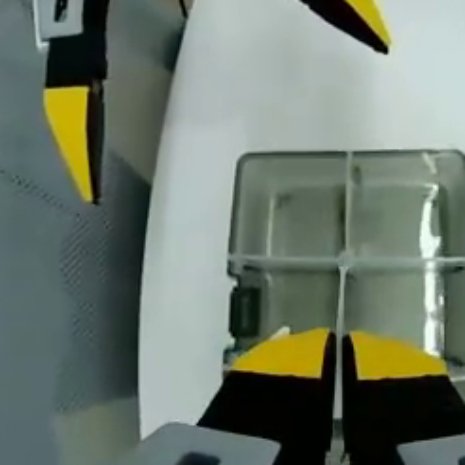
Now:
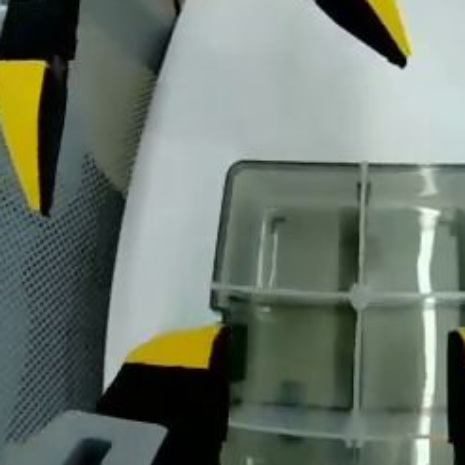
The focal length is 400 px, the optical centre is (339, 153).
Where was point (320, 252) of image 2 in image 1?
[320, 225]
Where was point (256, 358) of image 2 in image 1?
[266, 316]
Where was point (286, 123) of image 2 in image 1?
[288, 114]
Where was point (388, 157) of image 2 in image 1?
[372, 144]
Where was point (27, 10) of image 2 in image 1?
[66, 45]
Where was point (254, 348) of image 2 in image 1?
[265, 309]
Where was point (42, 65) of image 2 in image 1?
[85, 89]
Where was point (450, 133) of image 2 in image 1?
[433, 117]
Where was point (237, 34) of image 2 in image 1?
[242, 34]
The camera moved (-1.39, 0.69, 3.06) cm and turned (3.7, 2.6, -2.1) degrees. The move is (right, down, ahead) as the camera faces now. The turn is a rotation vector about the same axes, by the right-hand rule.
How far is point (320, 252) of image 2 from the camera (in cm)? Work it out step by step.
Match in image 1: (320, 225)
Lens distortion: small
Without the rotation = (320, 225) rotated by (-3.7, -2.6, 2.1) degrees = (298, 251)
Shift in x = 298 - 320 = -22 px
Pixels from centre = 298 - 339 = -41 px
Depth = (focal length · move right - pixels from centre · move ahead) / shift = (400 · (-1.39) - (-41) · 3.06) / (-22) = (-556 - (-125.46)) / (-22) = -430.54 / (-22) = 19.6 cm
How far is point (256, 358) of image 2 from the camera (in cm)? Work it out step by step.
Match in image 1: (266, 316)
Lens distortion: too large to triangulate
Estimated depth ≈ 17.1 cm
